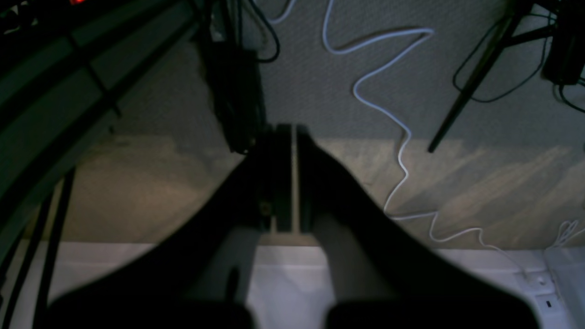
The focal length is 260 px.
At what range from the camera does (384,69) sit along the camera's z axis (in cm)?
41.4

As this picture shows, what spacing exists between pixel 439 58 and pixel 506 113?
0.198 metres

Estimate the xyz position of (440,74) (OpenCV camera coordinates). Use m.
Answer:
(0.246, -0.149, 0.424)

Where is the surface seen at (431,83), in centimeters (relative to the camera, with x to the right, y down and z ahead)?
(23.5, -13.8, 43.3)

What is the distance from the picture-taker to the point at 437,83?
0.433 m

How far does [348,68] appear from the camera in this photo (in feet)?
1.344

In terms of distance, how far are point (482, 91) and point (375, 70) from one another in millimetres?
204

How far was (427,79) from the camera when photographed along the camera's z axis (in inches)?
16.83

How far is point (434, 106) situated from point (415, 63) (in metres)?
0.098

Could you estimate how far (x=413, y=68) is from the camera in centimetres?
41.6

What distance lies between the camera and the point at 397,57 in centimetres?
40.3

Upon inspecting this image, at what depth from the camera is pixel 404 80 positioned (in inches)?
16.83

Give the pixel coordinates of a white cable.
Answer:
(408, 135)

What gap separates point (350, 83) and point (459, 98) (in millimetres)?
203

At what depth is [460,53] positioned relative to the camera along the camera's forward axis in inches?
15.88
